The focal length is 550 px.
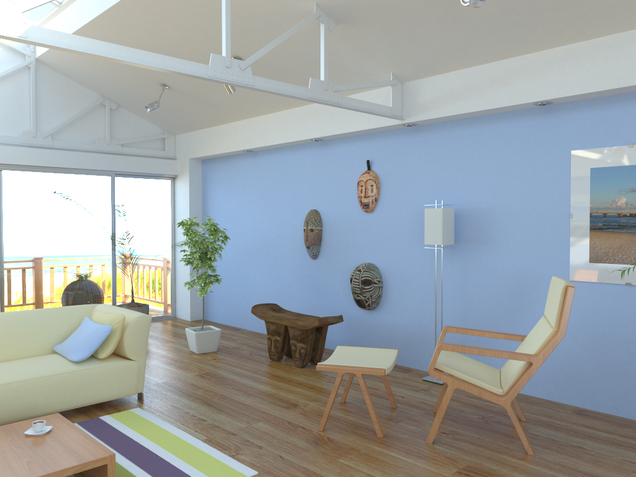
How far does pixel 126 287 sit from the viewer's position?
7.29 meters

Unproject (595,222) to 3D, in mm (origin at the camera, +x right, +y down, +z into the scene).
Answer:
(1944, -115, 3861)

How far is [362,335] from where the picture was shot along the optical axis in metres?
5.48

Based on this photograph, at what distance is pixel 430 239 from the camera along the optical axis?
4.57 metres

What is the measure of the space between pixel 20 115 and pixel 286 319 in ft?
13.2

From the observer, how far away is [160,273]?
7.63m

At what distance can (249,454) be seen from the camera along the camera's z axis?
3.17 meters

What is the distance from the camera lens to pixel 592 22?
11.6 ft

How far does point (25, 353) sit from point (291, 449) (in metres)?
2.24

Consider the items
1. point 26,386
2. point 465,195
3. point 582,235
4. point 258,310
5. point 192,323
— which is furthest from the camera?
point 192,323

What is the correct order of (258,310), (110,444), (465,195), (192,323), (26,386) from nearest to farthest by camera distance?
(110,444)
(26,386)
(465,195)
(258,310)
(192,323)

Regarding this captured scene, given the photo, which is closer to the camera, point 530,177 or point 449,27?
point 449,27

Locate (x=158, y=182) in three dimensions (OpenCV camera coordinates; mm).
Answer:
(-2200, -765, 7576)

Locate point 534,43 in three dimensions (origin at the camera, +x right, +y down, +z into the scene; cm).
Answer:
(152, -136, 386)

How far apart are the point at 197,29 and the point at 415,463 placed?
3.92m

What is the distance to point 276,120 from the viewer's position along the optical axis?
19.9ft

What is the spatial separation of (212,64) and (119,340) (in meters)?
2.07

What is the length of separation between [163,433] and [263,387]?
1.14 m

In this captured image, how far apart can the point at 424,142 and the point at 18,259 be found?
4.76 metres

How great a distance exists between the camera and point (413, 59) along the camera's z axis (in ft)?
14.5

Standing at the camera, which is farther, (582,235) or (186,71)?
(582,235)

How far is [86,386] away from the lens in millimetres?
3778
